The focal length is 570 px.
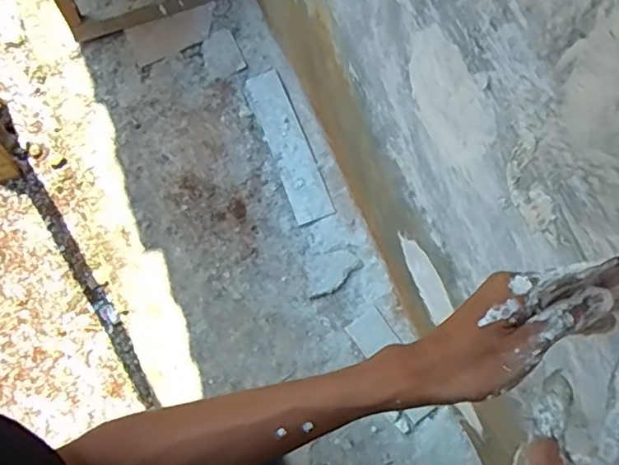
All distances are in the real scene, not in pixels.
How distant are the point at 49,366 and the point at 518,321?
161.6 centimetres

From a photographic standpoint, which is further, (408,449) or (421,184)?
(408,449)

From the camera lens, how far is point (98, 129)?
1776mm

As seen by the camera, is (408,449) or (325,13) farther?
(408,449)

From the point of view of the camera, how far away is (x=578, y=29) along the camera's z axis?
459 mm

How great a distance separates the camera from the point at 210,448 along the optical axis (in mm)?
379

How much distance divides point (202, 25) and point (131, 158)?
1.581ft

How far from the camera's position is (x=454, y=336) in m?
0.345

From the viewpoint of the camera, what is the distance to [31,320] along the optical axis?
1.689 metres

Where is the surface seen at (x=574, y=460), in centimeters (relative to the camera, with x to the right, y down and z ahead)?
(15.2, 13.1, 32.7)

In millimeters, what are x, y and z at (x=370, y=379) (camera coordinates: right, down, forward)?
(39, 94, 366)

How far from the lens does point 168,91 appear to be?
1758mm

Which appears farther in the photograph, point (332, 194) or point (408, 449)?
point (332, 194)

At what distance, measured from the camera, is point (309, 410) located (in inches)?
14.50

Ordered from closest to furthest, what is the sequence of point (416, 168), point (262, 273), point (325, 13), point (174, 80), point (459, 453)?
point (416, 168), point (325, 13), point (459, 453), point (262, 273), point (174, 80)

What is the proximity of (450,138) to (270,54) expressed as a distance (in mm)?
1116

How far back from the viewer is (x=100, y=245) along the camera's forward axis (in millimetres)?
1696

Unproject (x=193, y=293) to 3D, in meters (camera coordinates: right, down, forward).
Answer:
(-0.329, 0.171, 1.609)

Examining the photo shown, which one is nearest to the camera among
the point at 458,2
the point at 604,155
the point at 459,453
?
the point at 604,155

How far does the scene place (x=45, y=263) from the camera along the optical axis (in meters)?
1.737

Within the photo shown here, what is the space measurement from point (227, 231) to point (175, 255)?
0.164m

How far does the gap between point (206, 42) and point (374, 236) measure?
827mm

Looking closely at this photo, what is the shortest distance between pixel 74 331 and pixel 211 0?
1.106 meters
